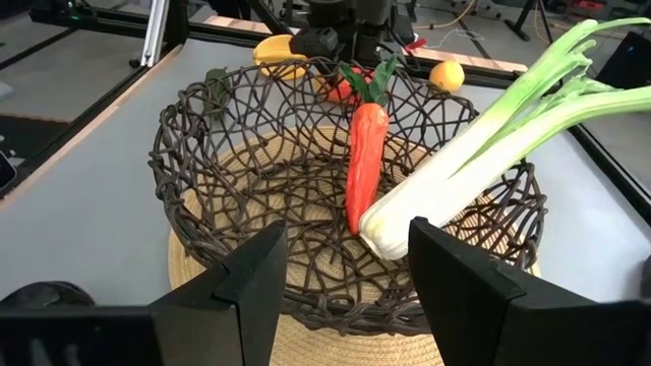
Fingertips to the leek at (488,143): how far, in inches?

That's about 8.8 inches.

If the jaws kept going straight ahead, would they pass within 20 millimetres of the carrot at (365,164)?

nope

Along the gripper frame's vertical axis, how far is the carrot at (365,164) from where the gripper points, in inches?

The gripper should go 1.6 inches down.

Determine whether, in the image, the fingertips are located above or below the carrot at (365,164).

The fingertips appear below the carrot at (365,164) in the image.

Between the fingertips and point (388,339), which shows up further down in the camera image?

In the camera image, point (388,339) appears further down.

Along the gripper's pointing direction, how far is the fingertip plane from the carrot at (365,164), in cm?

I'd say 20.2 centimetres.

